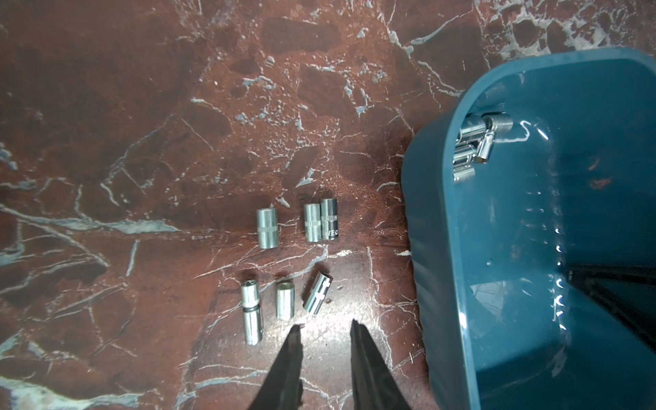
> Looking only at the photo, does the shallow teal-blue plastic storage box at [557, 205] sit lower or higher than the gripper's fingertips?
Higher.
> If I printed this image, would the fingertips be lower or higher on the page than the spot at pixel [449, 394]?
Higher.
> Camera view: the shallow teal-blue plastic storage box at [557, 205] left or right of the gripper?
Right.
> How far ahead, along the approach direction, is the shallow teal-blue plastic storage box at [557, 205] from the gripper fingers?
4.4 inches.
